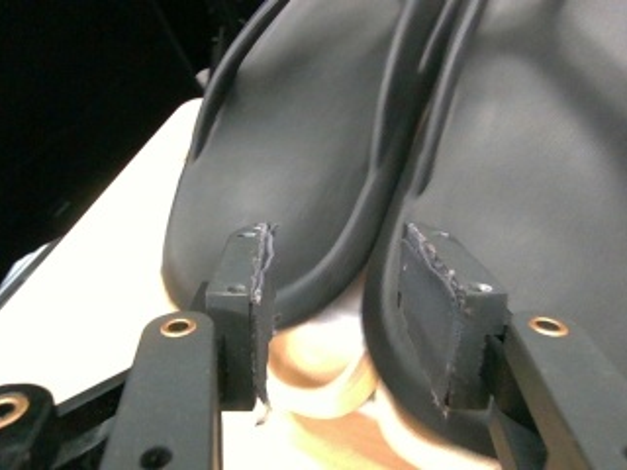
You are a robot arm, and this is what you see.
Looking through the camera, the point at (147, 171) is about 497 mm away.
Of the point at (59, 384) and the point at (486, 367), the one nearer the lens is the point at (486, 367).
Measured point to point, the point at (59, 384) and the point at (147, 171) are 246 mm apart.
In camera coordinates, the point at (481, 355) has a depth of 76 mm.
